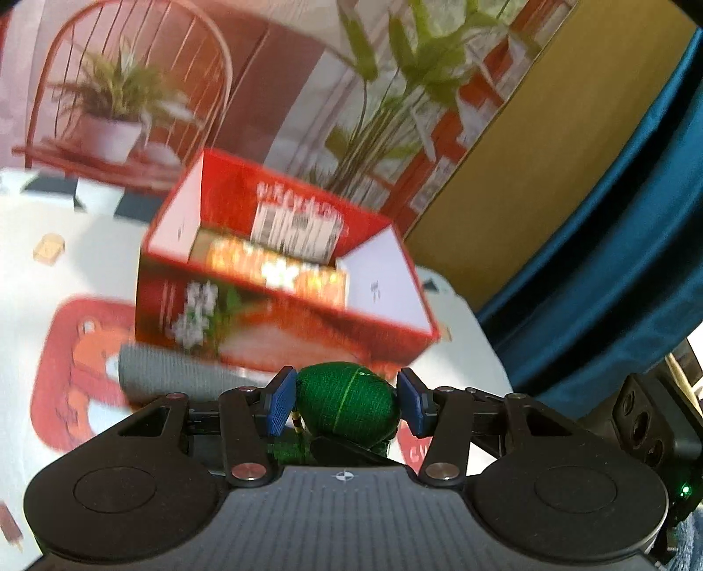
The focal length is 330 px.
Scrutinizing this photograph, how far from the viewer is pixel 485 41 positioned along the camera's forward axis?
0.459 m

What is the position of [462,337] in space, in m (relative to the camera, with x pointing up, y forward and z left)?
(-0.083, 0.612, -0.227)

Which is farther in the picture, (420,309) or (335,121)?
(335,121)

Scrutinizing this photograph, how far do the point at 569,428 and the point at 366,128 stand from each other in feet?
2.053

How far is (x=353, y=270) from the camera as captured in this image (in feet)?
1.602

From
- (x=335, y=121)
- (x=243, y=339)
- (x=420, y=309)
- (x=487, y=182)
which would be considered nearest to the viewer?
(x=243, y=339)

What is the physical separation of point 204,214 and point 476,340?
54.9 centimetres

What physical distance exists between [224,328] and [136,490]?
0.246 m

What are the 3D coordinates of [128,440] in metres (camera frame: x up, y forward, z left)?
(-0.035, 0.061, 0.053)

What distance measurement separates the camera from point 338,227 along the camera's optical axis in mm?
479

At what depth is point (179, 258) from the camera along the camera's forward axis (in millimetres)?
226

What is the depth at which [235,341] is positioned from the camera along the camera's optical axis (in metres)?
0.295

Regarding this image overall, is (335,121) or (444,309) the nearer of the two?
(335,121)

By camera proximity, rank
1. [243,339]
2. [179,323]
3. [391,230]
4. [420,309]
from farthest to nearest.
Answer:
[391,230] > [420,309] > [243,339] > [179,323]

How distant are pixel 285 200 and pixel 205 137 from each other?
0.836 ft

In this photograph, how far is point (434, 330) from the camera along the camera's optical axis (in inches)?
13.42

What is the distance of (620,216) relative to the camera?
0.465 m

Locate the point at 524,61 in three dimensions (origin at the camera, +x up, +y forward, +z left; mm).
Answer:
(507, 495, -386)

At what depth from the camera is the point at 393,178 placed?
67.5cm

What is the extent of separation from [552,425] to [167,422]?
105 mm

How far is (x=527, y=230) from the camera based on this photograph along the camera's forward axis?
0.695m

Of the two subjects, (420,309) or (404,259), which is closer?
(420,309)

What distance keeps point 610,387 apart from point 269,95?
789 millimetres
